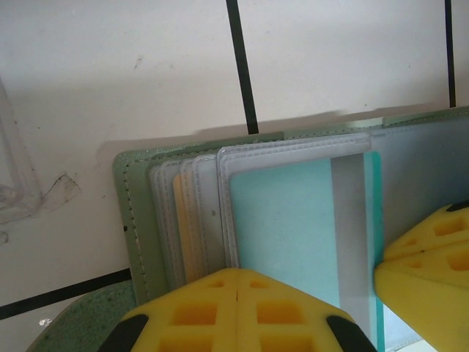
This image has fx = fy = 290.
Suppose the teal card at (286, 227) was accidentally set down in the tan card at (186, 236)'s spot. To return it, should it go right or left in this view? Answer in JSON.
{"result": "right"}
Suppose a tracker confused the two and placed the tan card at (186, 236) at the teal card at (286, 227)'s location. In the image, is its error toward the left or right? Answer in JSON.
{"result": "right"}
